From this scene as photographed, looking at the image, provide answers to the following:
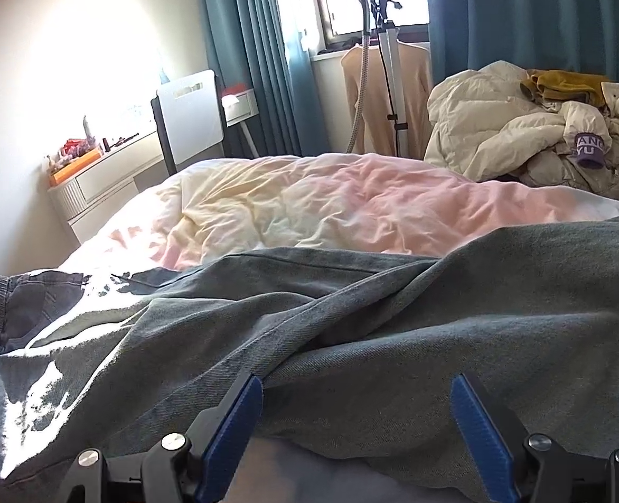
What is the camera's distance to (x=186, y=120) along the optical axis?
3.803 feet

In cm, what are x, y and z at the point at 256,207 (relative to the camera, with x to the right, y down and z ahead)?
(-7.7, -6.5, 46.9)

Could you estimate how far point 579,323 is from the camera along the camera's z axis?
0.481 ft

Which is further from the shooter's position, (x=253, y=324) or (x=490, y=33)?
(x=490, y=33)

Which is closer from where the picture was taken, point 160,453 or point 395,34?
point 160,453

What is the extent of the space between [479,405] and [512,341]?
0.099 meters

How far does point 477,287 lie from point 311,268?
0.495 feet

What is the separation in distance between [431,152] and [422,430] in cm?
85.9

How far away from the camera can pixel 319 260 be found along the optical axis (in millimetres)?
308

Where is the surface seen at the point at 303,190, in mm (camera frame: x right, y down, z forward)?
(-9, -88, 463)

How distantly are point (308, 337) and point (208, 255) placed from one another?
0.846 feet

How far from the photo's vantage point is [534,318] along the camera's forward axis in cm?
16.0

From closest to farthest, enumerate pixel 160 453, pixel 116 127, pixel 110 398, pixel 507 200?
pixel 160 453, pixel 110 398, pixel 507 200, pixel 116 127

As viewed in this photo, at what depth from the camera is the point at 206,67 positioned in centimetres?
172.9

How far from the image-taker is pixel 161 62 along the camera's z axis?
145.1cm

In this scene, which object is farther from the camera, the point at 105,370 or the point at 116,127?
the point at 116,127

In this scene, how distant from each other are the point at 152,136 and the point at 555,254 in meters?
1.462

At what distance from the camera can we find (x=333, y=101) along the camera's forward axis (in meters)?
1.539

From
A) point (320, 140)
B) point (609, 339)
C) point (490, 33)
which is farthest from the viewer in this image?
point (320, 140)

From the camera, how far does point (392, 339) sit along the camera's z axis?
0.587ft

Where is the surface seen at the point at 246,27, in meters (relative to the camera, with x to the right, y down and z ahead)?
(-0.394, -1.257, 1.470)

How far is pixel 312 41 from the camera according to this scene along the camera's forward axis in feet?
4.757

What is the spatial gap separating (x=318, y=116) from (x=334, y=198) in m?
1.371
